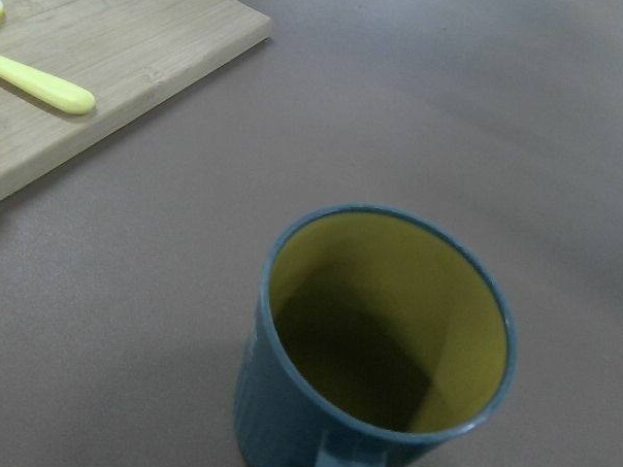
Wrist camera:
the spot at pixel (157, 134) farther than the spot at pixel (134, 344) by = 9.2 cm
the spot at pixel (139, 254) z distance from camera = 24.7 cm
estimated depth of the spot at pixel (350, 295) = 20.2 cm
the spot at pixel (524, 395) distance to camera = 25.0 cm
the spot at pixel (593, 117) range from camera = 48.7 cm
3D dist the spot at pixel (593, 117) to the spot at pixel (134, 344) = 48.5 cm
